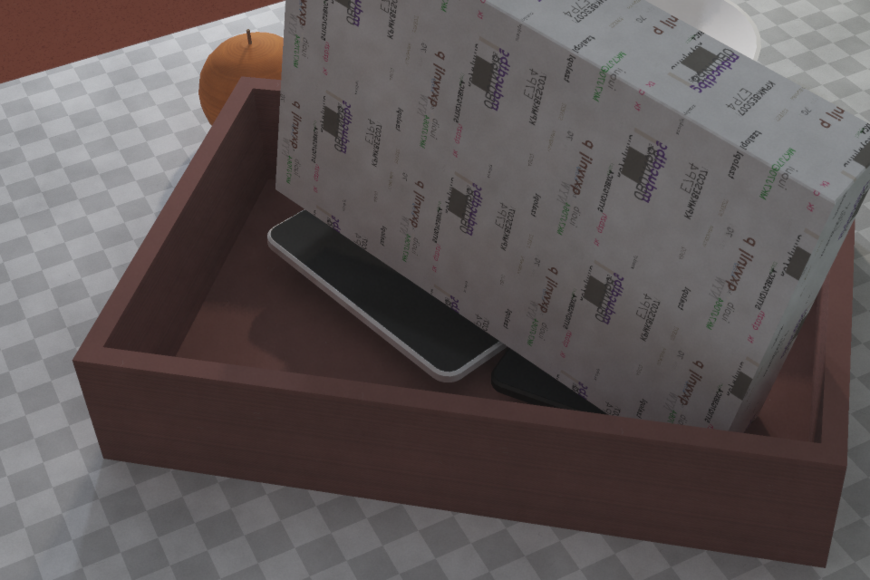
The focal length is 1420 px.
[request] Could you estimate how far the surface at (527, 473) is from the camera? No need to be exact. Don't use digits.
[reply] sixty-nine centimetres
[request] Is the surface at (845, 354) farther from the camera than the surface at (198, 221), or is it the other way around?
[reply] the surface at (198, 221)
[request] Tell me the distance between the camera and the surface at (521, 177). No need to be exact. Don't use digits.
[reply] sixty-nine centimetres
